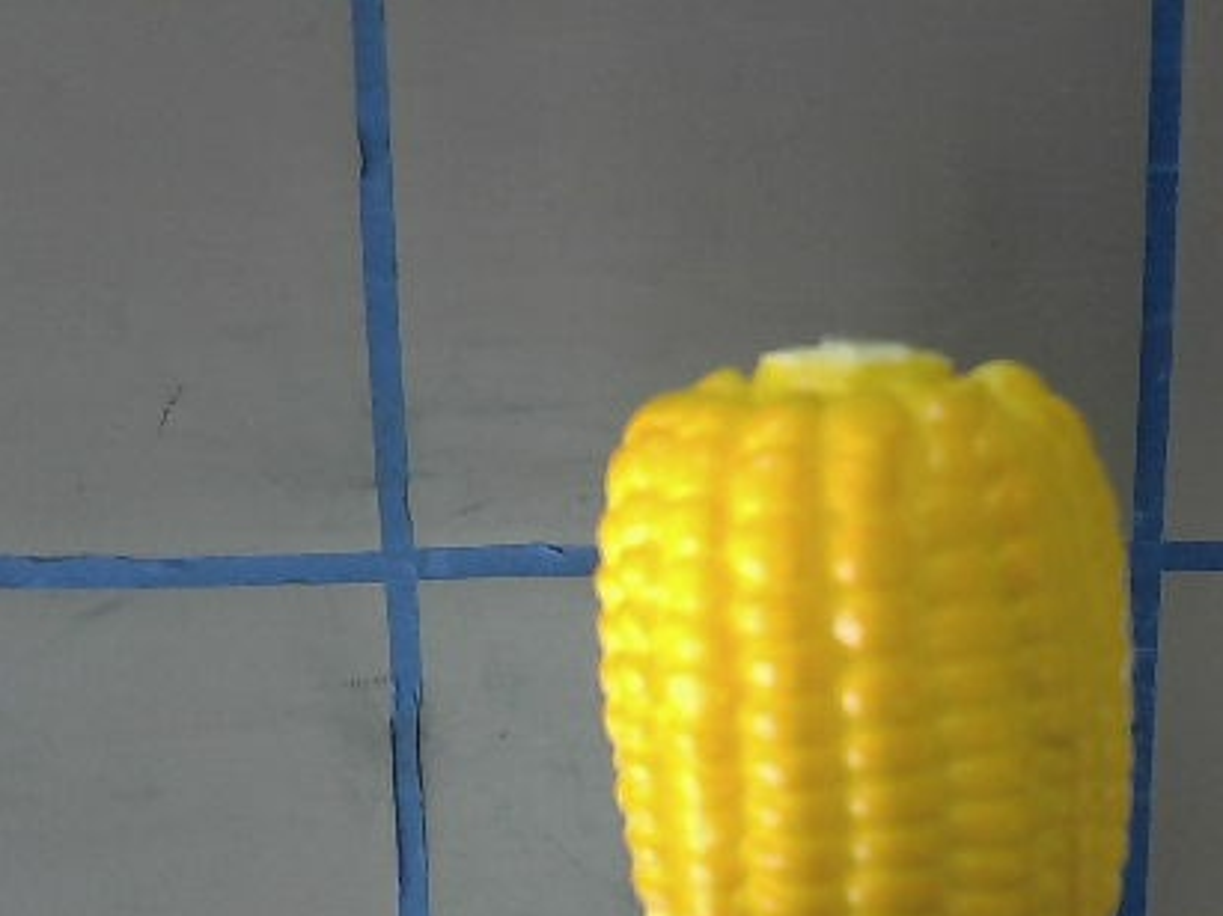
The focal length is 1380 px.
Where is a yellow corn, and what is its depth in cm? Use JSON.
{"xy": [861, 572], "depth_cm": 11.4}
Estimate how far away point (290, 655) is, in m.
0.446
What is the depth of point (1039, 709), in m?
0.120
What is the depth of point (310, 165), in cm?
42.0
